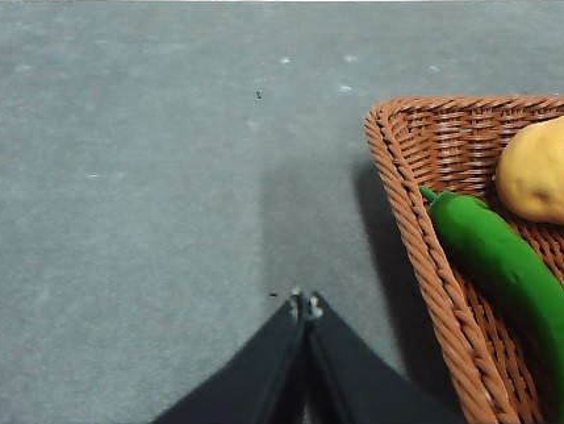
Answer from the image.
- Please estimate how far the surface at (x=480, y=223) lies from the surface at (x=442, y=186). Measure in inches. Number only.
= 3.2
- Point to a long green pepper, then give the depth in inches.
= (x=518, y=290), 10.0 inches
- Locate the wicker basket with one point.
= (x=400, y=158)
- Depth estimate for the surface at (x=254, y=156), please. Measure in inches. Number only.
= 16.7
